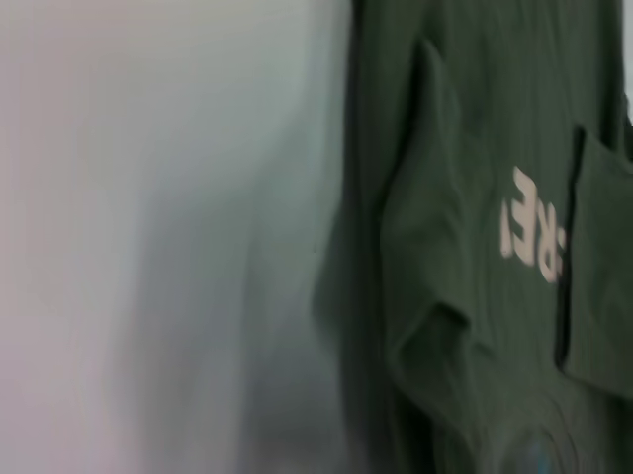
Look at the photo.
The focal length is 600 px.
pixel (294,299) camera distance:
19.5 centimeters.
pixel (589,420) camera distance:
42.1 centimeters.
pixel (260,81) camera distance:
18.9 centimeters.
pixel (466,149) camera distance:
28.0 centimeters.
